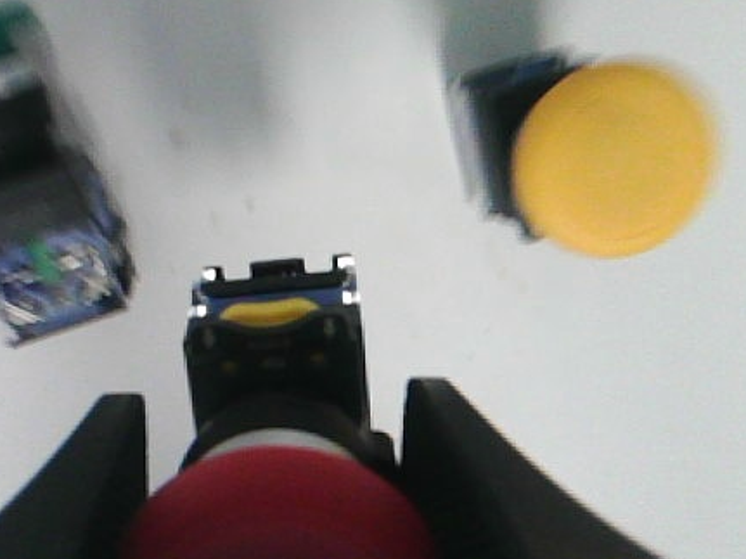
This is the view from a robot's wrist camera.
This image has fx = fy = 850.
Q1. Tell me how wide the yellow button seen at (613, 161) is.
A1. 38 mm

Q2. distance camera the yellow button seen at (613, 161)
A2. 166 mm

